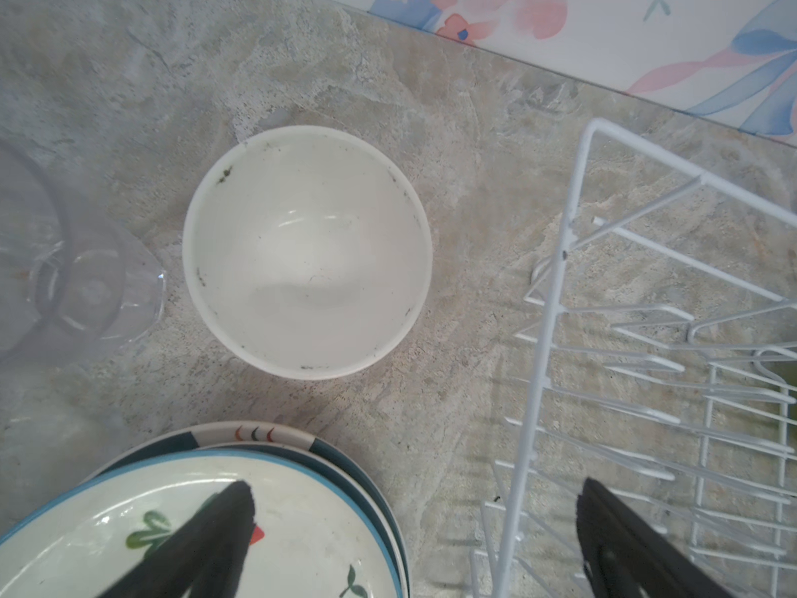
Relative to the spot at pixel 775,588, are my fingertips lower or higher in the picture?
higher
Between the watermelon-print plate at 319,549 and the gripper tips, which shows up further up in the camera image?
the gripper tips
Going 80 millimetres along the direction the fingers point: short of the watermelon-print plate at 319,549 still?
no
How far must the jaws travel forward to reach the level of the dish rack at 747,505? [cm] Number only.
11.8
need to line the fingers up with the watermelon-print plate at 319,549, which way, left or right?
left
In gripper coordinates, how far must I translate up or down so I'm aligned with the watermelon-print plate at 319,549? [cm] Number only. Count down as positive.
10.2
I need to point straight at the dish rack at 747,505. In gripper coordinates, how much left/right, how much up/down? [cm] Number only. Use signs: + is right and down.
(28.5, 18.0)
